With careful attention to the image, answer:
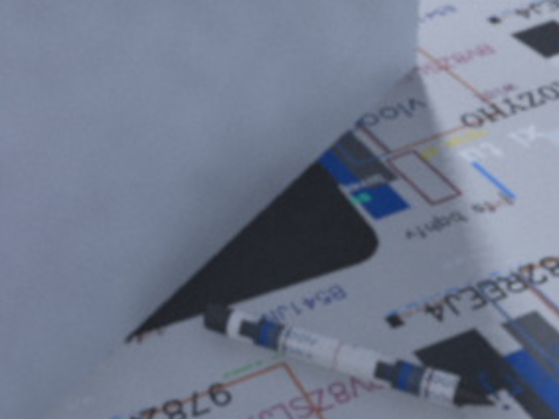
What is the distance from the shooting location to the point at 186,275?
0.45 meters

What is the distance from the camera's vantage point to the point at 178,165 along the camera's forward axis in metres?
0.41

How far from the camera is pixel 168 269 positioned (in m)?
0.43

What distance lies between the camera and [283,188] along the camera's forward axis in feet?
1.62

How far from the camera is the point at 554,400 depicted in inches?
15.56

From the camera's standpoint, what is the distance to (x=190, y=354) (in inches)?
16.33

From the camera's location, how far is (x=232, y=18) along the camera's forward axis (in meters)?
0.40

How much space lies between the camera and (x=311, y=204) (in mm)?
484

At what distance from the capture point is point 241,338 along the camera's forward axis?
414mm
